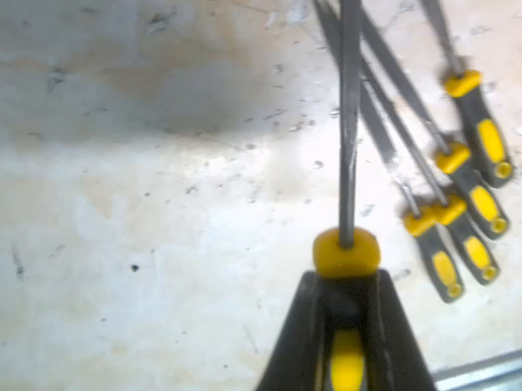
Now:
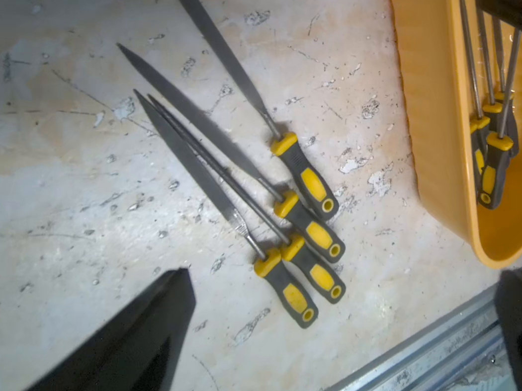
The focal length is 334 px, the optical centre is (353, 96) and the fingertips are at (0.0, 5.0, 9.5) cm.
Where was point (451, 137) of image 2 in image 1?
out of view
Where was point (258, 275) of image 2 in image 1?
[407, 232]
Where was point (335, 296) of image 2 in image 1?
[487, 277]
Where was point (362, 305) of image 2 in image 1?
[506, 293]
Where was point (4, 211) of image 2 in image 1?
[178, 107]
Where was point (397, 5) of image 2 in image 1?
out of view
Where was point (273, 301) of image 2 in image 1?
[415, 264]
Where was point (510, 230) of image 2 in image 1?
out of view
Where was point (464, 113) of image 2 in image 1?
out of view
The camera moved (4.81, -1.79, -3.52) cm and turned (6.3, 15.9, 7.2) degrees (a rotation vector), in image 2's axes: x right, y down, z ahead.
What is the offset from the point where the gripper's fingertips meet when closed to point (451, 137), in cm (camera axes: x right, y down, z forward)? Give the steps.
In image 1: out of view, so can't triangulate
Estimated depth ~ 21.3 cm
Right of the camera = (x - centre x) * depth / focal length = (451 - 353) * 21.3 / 334 = 6.2 cm
Down from the camera = (y - centre y) * depth / focal length = (137 - 96) * 21.3 / 334 = 2.6 cm
From the fingertips = (right, down, depth) - fingertips = (6.2, 2.6, 21.3) - (0.0, 5.0, 9.5) = (6.2, -2.4, 11.8) cm
If I closed now, would that point be between the fingertips? no
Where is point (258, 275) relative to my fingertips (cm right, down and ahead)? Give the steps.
In image 1: (407, 232)
Lens distortion: small
Corrected for the turn = (407, 232) rotated by (-6.3, -15.9, -7.2) degrees = (334, 272)
Parallax in x = 334 - 258 = 76 px
Pixels from centre = 334 - 353 = -19 px
Depth = (focal length * move right - pixels from centre * move ahead) / parallax = (334 * 4.81 - (-19) * (-3.52)) / 76 = (1606.54 - 66.88) / 76 = 1539.66 / 76 = 20.3 cm
Right of the camera ~ -5.8 cm
Down from the camera ~ 10.2 cm
From the fingertips = (right, down, depth) - fingertips = (-5.8, 10.2, 20.3) - (0.0, 5.0, 9.5) = (-5.8, 5.2, 10.8) cm
If I closed now, would that point be between the fingertips? no
